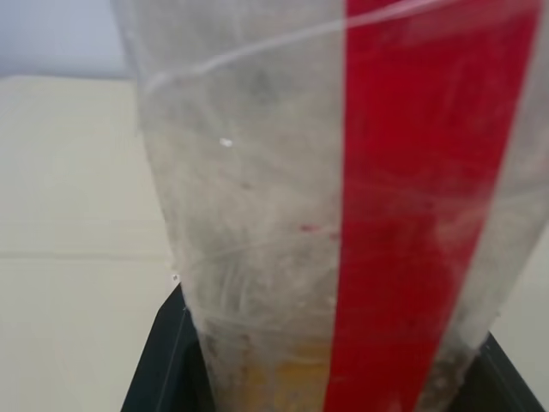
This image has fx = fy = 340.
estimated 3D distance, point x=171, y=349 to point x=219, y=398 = 22 mm.
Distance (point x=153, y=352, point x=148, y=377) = 5 mm.
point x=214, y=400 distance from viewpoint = 69 mm.
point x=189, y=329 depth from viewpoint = 65 mm.
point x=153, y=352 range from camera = 62 mm.
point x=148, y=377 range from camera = 58 mm.
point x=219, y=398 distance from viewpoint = 75 mm.
